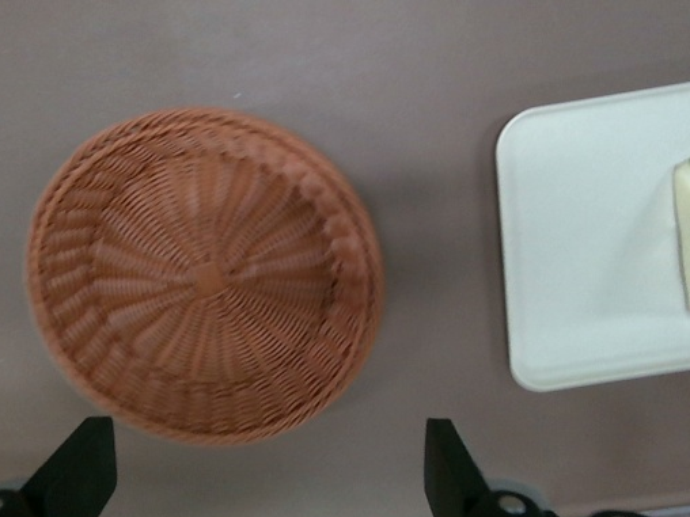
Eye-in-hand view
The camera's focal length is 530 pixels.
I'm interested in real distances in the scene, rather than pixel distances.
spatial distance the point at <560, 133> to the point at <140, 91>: 359 millimeters
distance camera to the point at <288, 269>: 472 millimeters
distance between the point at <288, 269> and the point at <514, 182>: 213 millimeters
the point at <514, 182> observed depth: 472 millimeters
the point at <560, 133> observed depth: 462 millimeters
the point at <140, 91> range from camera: 432 millimeters
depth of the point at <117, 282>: 467 millimeters
